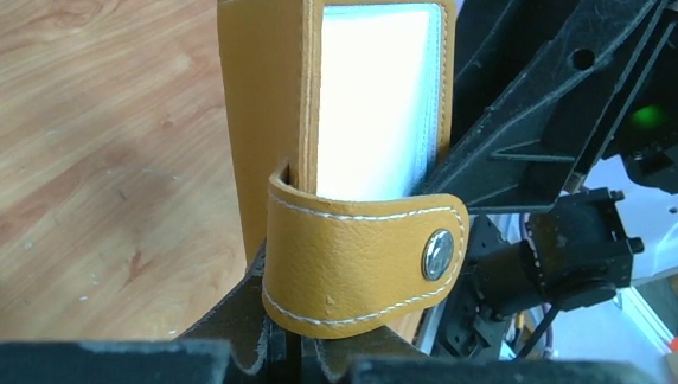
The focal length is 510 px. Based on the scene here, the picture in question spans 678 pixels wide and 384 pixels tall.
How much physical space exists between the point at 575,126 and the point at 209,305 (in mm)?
229

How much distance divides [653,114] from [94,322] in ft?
1.078

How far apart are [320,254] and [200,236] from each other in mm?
276

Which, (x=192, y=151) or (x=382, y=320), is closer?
(x=382, y=320)

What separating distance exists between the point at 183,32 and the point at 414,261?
1.250 feet

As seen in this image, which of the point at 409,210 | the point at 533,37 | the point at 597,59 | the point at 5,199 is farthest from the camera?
the point at 5,199

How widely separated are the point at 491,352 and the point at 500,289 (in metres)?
0.059

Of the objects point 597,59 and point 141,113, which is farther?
point 141,113

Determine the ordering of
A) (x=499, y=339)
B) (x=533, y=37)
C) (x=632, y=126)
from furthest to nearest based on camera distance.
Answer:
(x=499, y=339)
(x=632, y=126)
(x=533, y=37)

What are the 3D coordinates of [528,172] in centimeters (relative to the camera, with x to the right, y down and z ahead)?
(7.6, -0.8, 21.5)

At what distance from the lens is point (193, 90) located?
39.1cm

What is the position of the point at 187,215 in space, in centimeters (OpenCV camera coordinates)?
(-10.2, 1.5, 33.6)

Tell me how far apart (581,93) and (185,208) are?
243 millimetres

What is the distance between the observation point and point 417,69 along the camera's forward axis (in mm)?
162

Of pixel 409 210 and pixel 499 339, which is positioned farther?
pixel 499 339

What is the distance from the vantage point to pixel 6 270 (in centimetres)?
24.6

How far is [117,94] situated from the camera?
34.0 cm

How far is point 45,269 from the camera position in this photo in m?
0.260

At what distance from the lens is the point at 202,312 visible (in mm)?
312

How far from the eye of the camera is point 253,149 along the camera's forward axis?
0.142 meters

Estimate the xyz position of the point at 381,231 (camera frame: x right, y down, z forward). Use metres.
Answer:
(0.006, 0.006, 0.080)

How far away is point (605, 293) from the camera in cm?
43.3

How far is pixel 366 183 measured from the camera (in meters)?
0.161
